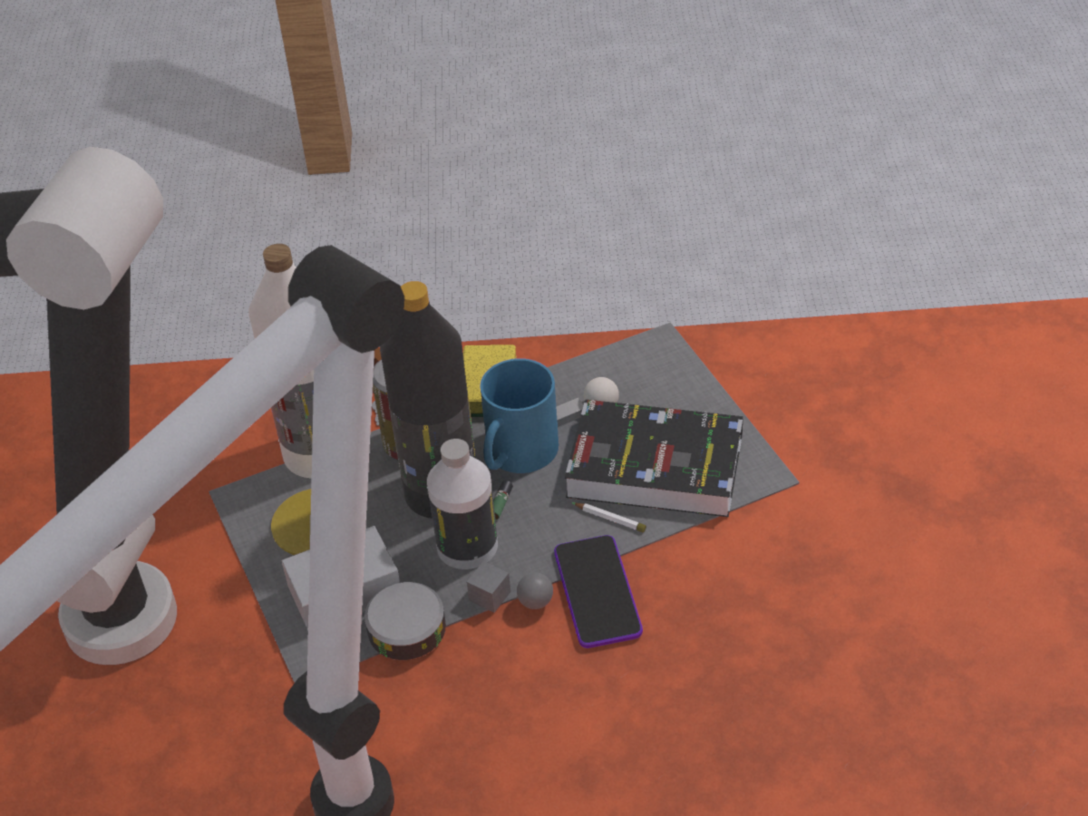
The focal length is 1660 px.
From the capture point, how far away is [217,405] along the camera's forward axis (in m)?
1.23

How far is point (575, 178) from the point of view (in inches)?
143.97

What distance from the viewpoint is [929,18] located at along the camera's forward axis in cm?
403.0

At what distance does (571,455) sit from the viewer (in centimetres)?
192.1

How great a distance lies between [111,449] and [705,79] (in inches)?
101.70

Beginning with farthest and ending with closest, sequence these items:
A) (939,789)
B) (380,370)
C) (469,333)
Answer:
(469,333) > (380,370) > (939,789)

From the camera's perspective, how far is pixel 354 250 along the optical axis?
352.0 centimetres

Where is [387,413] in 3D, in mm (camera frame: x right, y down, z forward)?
(-181, 7, 1919)

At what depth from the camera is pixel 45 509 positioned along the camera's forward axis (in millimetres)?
1956

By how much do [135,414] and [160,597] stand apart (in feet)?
1.09

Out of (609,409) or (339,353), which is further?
(609,409)

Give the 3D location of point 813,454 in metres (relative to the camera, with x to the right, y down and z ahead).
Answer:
(0.318, 0.055, 1.954)

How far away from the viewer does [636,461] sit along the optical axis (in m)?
1.91

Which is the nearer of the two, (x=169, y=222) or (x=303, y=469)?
(x=303, y=469)

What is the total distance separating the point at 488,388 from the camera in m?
1.94

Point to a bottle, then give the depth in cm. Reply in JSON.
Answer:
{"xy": [461, 508], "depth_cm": 178.1}

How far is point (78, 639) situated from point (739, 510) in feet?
2.44

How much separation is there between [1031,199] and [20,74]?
7.904 feet

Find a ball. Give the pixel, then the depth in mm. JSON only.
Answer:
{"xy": [534, 590], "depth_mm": 1783}
